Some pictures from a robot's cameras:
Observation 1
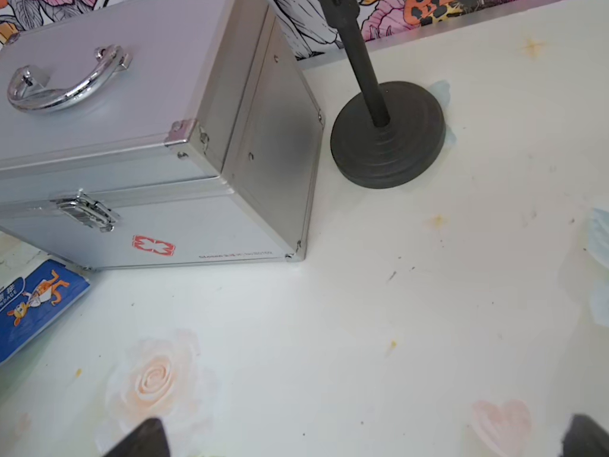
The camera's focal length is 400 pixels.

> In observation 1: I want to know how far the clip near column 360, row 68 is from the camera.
309 millimeters.
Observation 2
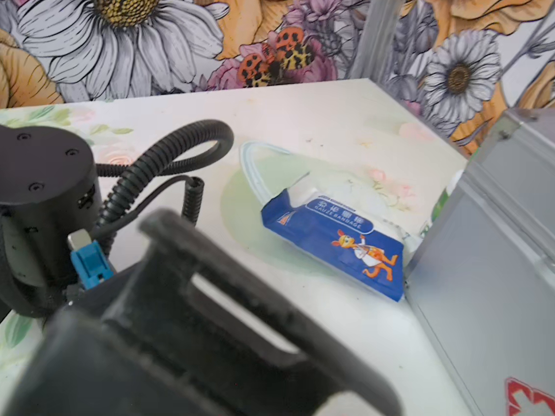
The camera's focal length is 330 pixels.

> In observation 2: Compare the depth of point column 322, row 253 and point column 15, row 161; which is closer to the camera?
Point column 15, row 161.
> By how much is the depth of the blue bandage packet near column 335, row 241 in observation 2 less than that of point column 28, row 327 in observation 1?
104 millimeters.
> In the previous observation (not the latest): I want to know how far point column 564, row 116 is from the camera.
312 millimeters.
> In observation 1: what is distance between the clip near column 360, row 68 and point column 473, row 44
163 millimeters.
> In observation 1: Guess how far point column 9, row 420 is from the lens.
421 millimeters.
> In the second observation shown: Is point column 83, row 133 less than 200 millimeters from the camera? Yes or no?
No.
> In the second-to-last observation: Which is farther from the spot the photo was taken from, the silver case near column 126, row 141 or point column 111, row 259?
Point column 111, row 259.
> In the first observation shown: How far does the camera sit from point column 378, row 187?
359 millimeters.
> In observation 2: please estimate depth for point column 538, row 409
203 millimeters.
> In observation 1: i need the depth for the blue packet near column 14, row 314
429 millimeters.
